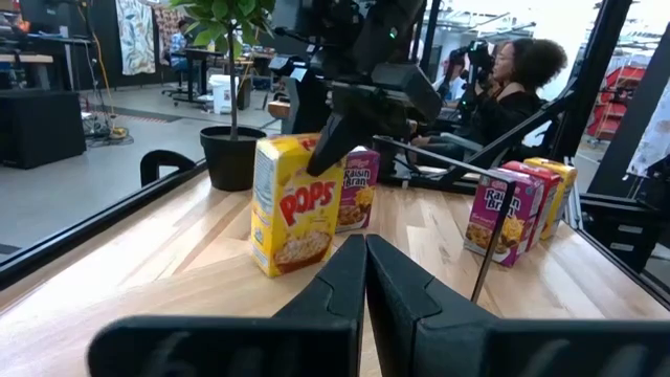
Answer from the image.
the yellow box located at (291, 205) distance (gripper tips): 20 cm
